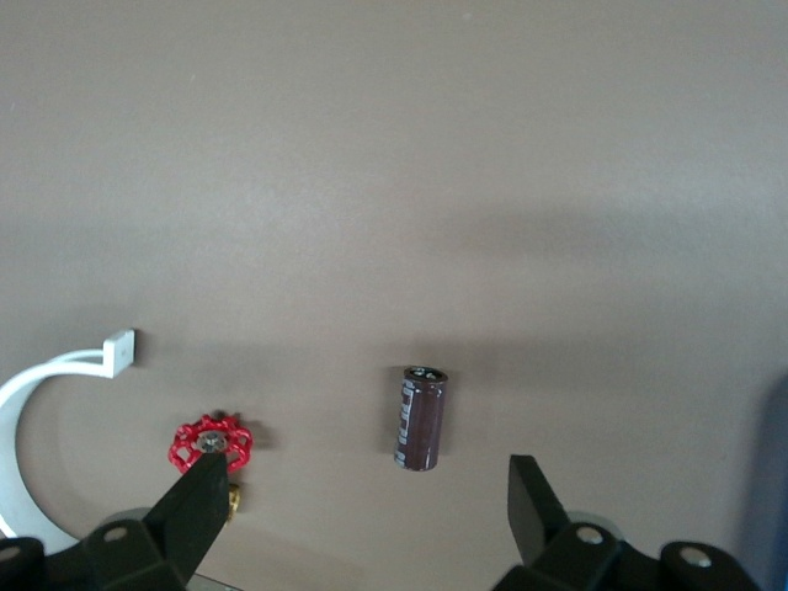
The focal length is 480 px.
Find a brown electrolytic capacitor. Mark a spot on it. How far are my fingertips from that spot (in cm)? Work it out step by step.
Where the fingertips would meet: at (368, 481), depth ≈ 16.4 cm
Brown electrolytic capacitor: at (420, 418), depth ≈ 30.1 cm
Ahead = object depth - fingertip depth = 30.1 - 16.4 = 13.7 cm
Right of the fingertips ≈ 2.5 cm
Down from the fingertips ≈ 1.2 cm
Total distance = sqrt(ahead^2 + right^2 + down^2) = sqrt(13.7^2 + 2.5^2 + 1.2^2) = 14.0 cm
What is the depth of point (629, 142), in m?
0.296
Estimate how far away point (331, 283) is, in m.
0.320
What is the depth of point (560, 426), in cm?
32.7
